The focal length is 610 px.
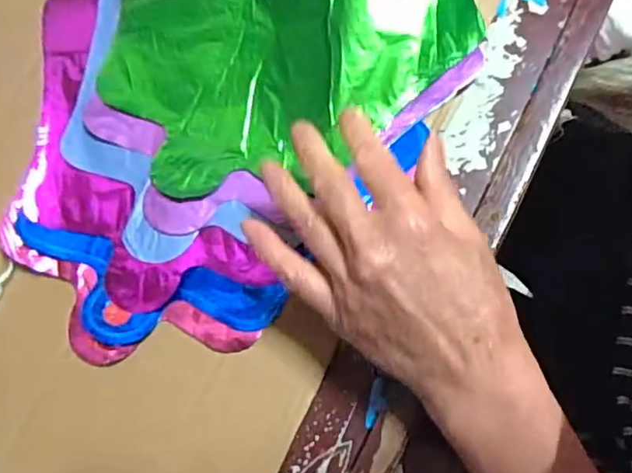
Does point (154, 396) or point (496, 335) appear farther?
point (154, 396)

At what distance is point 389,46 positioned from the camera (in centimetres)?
37.8

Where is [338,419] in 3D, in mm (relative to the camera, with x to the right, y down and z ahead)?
(13, 104, 340)

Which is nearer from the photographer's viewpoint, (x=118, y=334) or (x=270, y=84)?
(x=118, y=334)

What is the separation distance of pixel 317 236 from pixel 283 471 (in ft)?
0.444

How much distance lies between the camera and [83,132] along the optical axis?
15.93 inches

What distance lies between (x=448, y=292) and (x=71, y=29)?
0.309 metres

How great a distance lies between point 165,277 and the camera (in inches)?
14.61

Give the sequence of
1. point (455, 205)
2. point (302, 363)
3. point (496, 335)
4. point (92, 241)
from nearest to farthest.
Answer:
point (496, 335), point (455, 205), point (302, 363), point (92, 241)

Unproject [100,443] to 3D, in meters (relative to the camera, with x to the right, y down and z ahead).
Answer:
(-0.121, 0.120, 0.360)

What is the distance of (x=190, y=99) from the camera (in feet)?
1.328

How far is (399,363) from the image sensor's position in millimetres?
290

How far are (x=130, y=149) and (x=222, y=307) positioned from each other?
0.384 feet

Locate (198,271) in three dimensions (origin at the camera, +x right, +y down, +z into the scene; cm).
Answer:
(-6.7, 2.2, 37.1)

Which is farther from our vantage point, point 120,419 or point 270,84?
point 270,84

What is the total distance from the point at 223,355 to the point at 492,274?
16.2cm

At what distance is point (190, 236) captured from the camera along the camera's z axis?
1.233ft

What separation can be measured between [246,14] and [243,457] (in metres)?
0.273

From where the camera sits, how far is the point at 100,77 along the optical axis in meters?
0.413

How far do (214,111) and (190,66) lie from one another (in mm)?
35

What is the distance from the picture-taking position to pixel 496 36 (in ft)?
1.303

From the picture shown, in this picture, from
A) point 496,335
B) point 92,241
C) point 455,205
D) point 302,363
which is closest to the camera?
point 496,335

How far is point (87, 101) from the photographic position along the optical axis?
1.343ft
